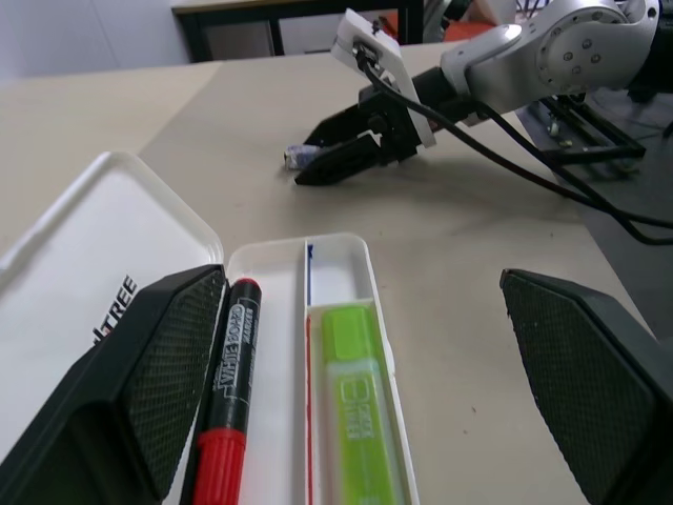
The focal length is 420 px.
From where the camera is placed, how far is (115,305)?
0.587 feet

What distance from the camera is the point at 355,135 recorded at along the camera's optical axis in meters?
0.352

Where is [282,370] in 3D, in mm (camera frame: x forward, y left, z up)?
(207, 26, -58)

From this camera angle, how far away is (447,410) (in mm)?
181

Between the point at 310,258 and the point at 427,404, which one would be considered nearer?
the point at 427,404

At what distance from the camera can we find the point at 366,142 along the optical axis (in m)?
0.323

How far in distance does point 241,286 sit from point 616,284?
8.16 inches

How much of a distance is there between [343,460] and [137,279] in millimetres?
124

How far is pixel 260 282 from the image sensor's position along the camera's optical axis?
0.259m

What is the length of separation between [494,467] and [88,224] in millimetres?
199

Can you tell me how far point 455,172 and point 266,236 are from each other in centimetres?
15.8

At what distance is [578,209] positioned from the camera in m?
0.280

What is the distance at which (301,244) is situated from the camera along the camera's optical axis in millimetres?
269

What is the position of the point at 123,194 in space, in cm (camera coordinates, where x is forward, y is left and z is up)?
(21.4, 10.9, 3.1)

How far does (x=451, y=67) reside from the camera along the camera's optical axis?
30.2 cm

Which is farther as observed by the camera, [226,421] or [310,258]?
[310,258]

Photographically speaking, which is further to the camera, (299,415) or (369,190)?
(369,190)
